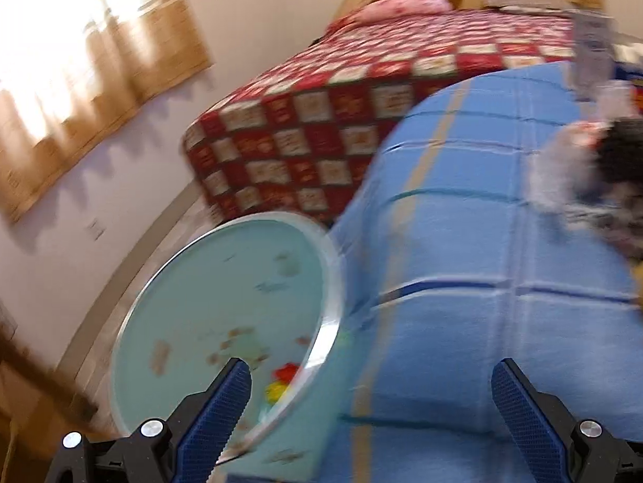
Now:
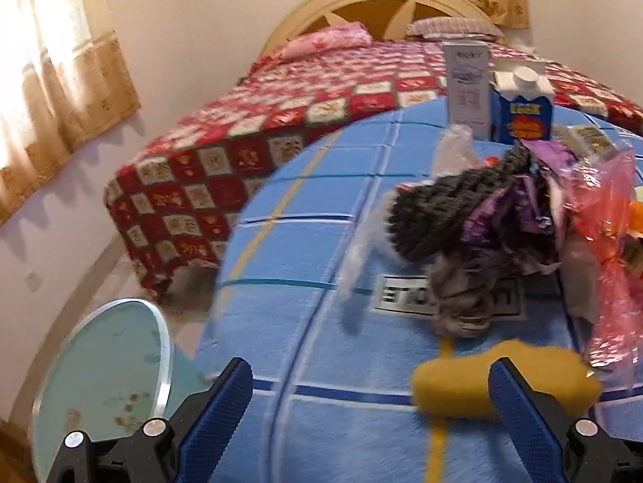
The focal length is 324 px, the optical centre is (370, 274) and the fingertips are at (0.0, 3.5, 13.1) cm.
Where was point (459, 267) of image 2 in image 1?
out of view
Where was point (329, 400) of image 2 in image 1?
[561, 300]
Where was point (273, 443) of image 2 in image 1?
[511, 344]
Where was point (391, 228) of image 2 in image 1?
[598, 150]
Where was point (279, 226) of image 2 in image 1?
[446, 150]
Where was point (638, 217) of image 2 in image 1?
out of view
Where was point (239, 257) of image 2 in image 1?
[411, 172]
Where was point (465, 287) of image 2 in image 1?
out of view
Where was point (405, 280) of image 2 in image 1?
[586, 206]
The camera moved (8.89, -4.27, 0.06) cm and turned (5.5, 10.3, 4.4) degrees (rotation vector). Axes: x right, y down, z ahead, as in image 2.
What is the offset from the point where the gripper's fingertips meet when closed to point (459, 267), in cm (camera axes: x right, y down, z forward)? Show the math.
In image 1: out of view, so can't triangulate
Estimated depth: about 17.8 cm
Right of the camera = (x - centre x) * depth / focal length = (459 - 370) * 17.8 / 324 = 4.9 cm
Down from the camera = (y - centre y) * depth / focal length = (267 - 274) * 17.8 / 324 = -0.4 cm
Offset = (right, down, depth) - fingertips = (4.9, -0.4, 17.8) - (0.0, 3.5, 13.1) = (4.9, -3.9, 4.7) cm
Between the fingers? no
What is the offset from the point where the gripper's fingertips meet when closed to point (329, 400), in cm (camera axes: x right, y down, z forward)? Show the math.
In image 1: (561, 300)
Lens distortion: too large to triangulate
Estimated depth: about 15.2 cm
Right of the camera: about -2.1 cm
Down from the camera: about 6.3 cm
Offset = (right, down, depth) - fingertips = (-2.1, 6.3, 15.2) - (0.0, 3.5, 13.1) = (-2.1, 2.8, 2.1) cm
Between the fingers? no
